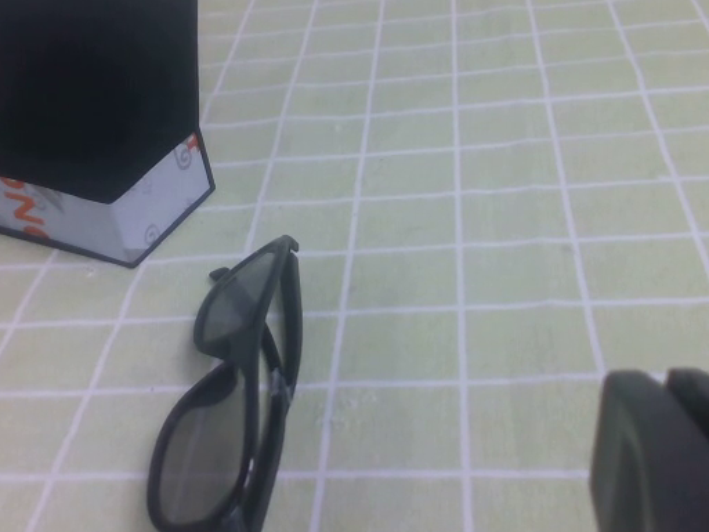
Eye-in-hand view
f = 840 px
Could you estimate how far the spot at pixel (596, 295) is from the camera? About 35.2 centimeters from the camera.
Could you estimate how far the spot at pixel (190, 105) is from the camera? About 41.1 centimeters from the camera.
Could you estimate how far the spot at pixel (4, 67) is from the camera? About 44.3 centimeters from the camera.
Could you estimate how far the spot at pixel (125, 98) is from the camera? About 41.5 centimeters from the camera.
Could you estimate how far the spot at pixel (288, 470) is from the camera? About 29.7 centimeters from the camera.
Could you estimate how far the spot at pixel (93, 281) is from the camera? About 39.7 centimeters from the camera.
